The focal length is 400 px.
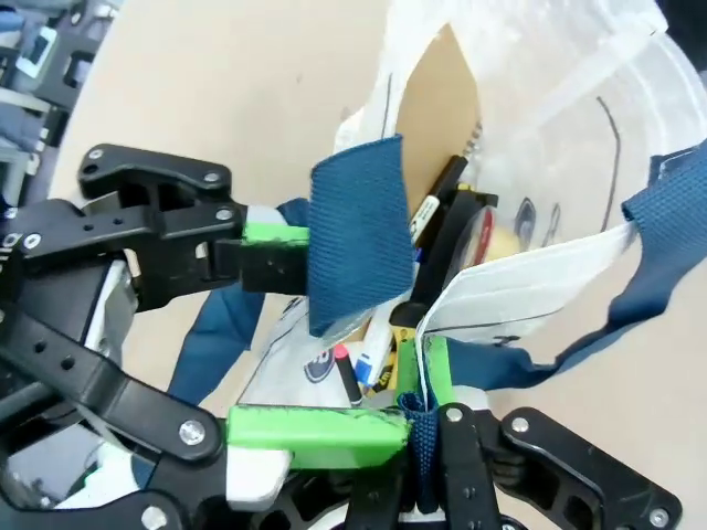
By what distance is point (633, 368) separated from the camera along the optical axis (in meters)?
0.288

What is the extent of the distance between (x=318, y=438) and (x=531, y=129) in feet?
1.056

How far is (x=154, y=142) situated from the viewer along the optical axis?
415 mm

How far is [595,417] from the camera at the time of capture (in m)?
0.297

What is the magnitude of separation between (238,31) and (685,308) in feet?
1.789

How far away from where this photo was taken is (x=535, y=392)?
31.3 centimetres

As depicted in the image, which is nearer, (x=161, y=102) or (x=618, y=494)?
(x=618, y=494)

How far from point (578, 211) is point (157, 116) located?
45.5 cm

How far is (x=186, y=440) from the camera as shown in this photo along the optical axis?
3.03 inches

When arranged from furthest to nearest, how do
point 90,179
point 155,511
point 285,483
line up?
point 90,179, point 285,483, point 155,511

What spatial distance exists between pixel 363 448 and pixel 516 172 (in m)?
0.292

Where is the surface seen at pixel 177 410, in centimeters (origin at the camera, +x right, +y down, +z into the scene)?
(-3.8, 3.0, 8.1)

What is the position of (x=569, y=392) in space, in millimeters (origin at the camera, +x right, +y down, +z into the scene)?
(192, 100, 304)

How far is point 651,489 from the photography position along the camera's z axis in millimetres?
63

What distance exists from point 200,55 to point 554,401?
51.7 centimetres

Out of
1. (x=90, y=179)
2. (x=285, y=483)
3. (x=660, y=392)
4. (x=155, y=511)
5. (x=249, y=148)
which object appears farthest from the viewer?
(x=249, y=148)

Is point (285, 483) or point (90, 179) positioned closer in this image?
point (285, 483)

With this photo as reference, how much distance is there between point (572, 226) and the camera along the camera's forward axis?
0.982 ft

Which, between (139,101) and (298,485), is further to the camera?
(139,101)

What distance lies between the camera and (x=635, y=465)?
0.926ft

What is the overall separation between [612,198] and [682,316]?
0.130m

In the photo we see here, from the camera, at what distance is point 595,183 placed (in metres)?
0.294

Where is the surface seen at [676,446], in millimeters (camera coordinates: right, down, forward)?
(319, 164, 270)
